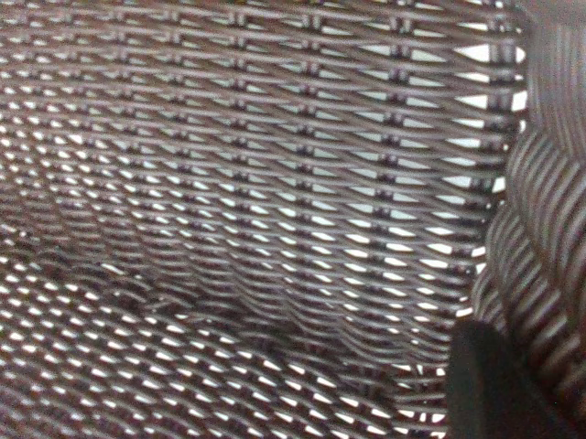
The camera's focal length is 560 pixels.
Question: Which lies at a shorter distance from the camera: the surface at (482, 422) or the surface at (484, 341)? Tell me briefly.
Answer: The surface at (482, 422), by the look of it.

Question: What's the camera's distance to the surface at (534, 412)? Answer in a sentence.
Answer: That's 3.5 inches.

Question: What's the z-distance of the surface at (489, 407) from the camera? Tell me briefly.
Answer: Somewhere near 3.6 inches.

Question: Where along the depth axis is the surface at (474, 397), counting from the camera? Tell me briefly.
Answer: 3.7 inches from the camera.

Question: Find the distance between the surface at (510, 370) and the camera. Answer in a sentence.
Answer: Its depth is about 4.0 inches.

Question: Range to the surface at (515, 417)? Answer in a sentence.
Answer: It's about 3.5 inches away.

